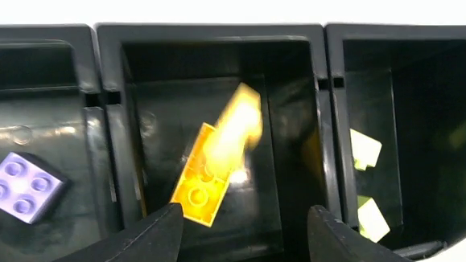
To remove the lilac brick near 29,188 from the shot by discarding one half, left or right, which half goes?
left
Hit the lilac brick near 29,188 from its left side, as seen in the image: would it move toward the picture's middle?
yes
